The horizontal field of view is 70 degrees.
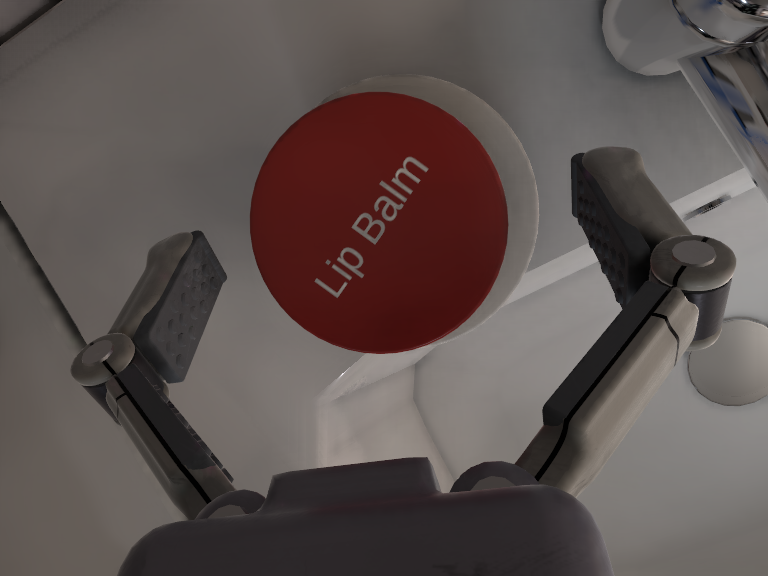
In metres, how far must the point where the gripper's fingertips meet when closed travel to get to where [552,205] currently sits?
0.150

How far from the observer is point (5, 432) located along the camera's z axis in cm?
33.1

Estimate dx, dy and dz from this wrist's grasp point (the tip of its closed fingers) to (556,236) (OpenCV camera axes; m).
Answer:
(0.081, -0.009, 0.128)

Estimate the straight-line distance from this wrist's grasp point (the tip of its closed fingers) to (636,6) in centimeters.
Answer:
13.9

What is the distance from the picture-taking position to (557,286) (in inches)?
13.62

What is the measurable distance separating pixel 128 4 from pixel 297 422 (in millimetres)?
224

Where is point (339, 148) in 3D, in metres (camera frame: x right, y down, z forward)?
(-0.009, -0.029, 0.114)

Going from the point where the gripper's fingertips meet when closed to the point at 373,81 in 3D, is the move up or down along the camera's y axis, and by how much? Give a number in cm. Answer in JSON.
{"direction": "up", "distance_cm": 4.1}

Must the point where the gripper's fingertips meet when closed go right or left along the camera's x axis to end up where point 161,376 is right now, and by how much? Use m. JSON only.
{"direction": "left", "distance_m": 0.048}

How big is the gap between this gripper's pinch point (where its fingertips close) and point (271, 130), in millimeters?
159

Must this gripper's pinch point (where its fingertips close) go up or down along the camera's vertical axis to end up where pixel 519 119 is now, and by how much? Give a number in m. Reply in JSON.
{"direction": "up", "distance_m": 0.062}

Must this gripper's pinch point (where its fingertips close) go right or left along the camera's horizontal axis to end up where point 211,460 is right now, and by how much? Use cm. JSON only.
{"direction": "left", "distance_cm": 2.6}

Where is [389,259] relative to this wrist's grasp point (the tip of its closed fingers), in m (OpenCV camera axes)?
(0.001, 0.009, -0.012)

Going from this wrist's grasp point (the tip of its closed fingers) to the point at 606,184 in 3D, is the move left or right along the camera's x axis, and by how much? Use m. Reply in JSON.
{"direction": "right", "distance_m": 0.043}

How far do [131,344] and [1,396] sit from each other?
29.1 centimetres

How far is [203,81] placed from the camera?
0.265 metres

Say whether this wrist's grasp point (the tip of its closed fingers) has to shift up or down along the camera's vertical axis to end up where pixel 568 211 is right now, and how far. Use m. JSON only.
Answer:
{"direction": "up", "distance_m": 0.021}

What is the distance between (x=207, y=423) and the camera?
0.300 metres

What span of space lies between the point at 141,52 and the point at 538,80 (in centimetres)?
19.0

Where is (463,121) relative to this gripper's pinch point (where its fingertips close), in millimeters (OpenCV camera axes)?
(22, -30, 19)
